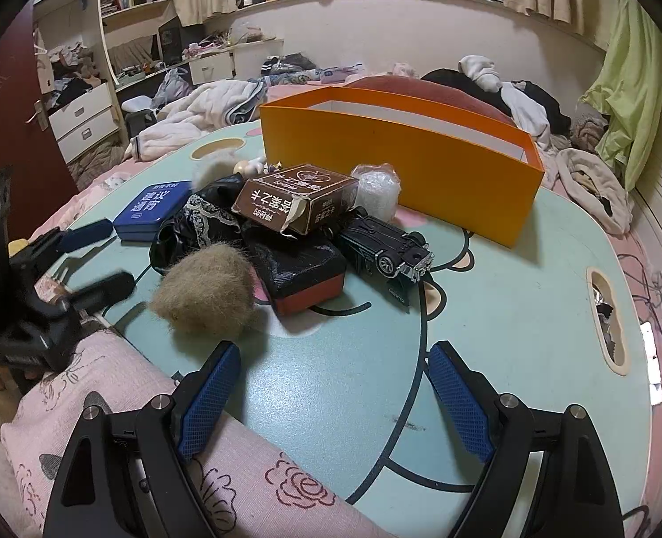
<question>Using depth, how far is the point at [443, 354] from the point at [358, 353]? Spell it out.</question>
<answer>Four centimetres.</answer>
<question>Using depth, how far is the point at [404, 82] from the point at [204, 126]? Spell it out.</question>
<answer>Seventy-three centimetres.</answer>
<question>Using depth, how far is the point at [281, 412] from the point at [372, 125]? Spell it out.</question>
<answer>Seventeen centimetres.</answer>
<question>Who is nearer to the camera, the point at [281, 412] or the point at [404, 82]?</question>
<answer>The point at [281, 412].</answer>
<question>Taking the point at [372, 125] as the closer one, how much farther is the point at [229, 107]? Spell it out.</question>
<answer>Fifty-eight centimetres.</answer>
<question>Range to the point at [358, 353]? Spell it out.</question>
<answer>Eleven centimetres.</answer>
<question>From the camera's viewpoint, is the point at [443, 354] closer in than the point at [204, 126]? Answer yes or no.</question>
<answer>Yes.</answer>
